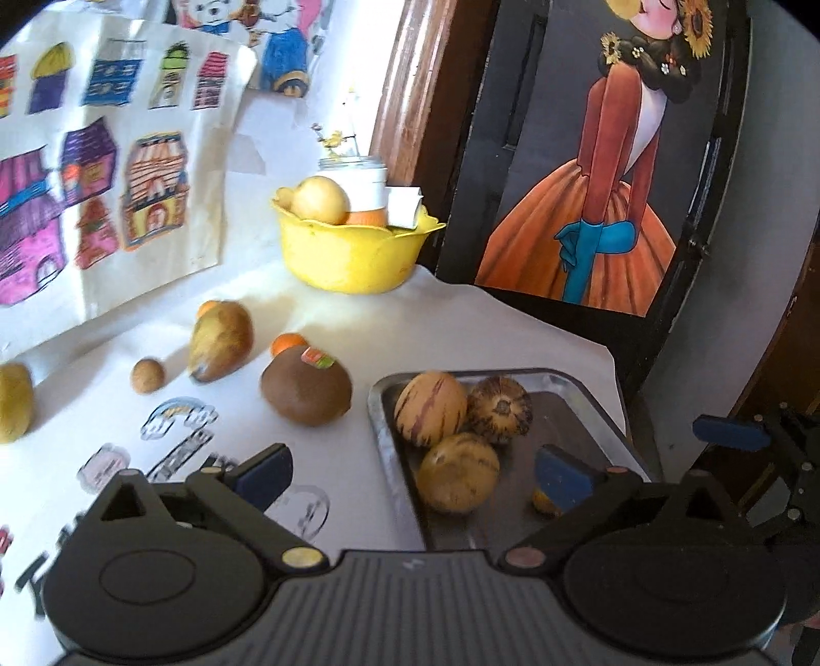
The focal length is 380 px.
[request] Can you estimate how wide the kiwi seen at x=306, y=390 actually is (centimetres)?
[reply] I'd say 6.2 centimetres.
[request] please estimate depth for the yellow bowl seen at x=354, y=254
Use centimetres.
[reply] 38.8 centimetres or so.
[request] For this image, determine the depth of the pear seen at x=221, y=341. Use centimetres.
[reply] Close to 26.0 centimetres.
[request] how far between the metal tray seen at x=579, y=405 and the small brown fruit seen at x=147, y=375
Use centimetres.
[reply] ~36.4 centimetres
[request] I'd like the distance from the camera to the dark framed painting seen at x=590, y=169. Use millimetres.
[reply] Looks like 716 millimetres.
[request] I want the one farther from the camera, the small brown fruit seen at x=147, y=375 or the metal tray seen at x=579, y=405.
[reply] The metal tray is further.
